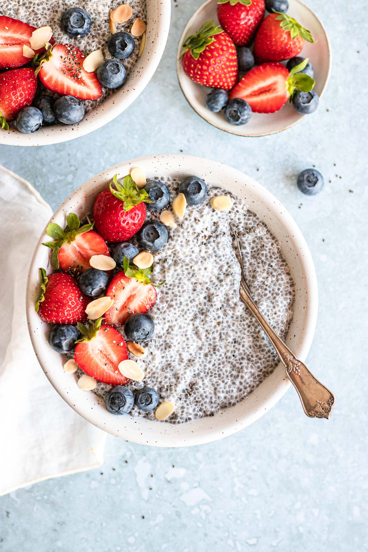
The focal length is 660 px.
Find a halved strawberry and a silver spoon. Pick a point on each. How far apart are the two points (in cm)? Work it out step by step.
Halved strawberry: at (271, 86), depth: about 40.4 cm
Silver spoon: at (294, 366), depth: about 35.4 cm
Gap across the image: about 16.5 cm
Depth gap = 40.4 - 35.4 = 5.0 cm
Straight-line distance = sqrt(gap across the image^2 + depth gap^2) = sqrt(16.5^2 + 5.0^2) = 17.2 cm
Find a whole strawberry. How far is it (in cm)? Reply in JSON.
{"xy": [120, 210], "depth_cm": 33.9}
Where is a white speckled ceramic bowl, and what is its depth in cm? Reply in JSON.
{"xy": [293, 338], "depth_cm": 36.4}
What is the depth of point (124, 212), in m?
0.34
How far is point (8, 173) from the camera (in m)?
0.41
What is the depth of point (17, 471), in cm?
41.4
